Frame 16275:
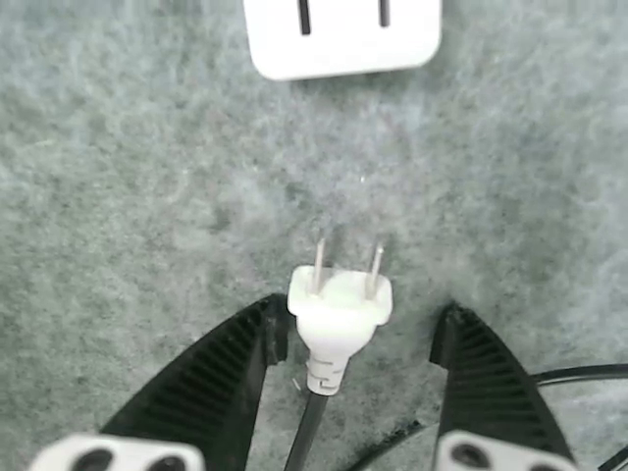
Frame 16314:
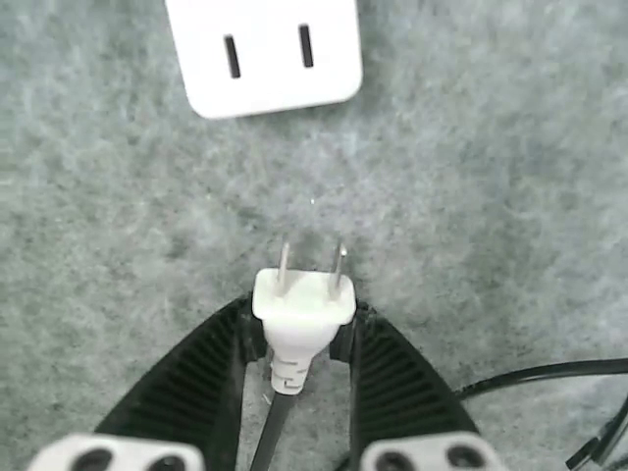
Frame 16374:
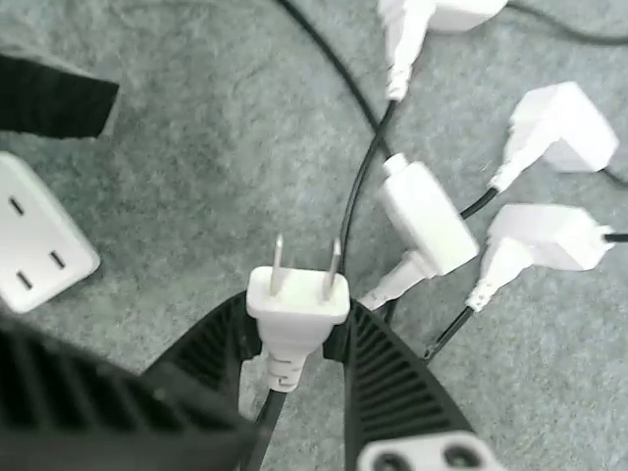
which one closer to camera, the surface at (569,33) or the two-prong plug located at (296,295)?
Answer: The two-prong plug located at (296,295)
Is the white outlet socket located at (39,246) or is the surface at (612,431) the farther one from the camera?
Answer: The surface at (612,431)
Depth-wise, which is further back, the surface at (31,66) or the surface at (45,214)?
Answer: The surface at (45,214)
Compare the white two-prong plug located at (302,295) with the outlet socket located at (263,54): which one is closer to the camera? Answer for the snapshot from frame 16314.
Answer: The outlet socket
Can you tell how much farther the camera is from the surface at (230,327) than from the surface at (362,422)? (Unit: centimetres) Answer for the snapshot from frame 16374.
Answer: 2.4 centimetres
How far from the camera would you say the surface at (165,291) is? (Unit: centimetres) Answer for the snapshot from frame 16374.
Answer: 18.6 centimetres
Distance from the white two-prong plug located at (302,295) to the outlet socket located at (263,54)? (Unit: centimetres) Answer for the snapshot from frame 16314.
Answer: 5.6 centimetres
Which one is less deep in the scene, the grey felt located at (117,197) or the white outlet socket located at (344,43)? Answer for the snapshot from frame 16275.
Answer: The white outlet socket
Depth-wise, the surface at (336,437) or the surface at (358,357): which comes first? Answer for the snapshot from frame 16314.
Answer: The surface at (358,357)
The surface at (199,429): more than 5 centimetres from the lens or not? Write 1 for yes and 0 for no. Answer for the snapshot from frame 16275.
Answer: 1
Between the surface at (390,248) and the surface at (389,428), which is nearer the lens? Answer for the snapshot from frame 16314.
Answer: The surface at (389,428)
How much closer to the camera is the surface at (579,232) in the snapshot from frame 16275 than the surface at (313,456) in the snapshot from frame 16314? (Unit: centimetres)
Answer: 3.9 centimetres
